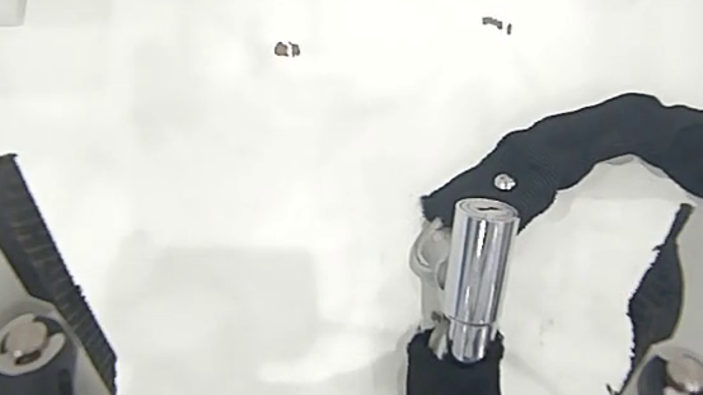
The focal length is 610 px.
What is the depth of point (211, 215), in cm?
21.1
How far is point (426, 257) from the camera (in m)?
0.21
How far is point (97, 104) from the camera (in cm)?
21.5
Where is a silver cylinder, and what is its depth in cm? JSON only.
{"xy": [483, 225], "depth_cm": 17.7}
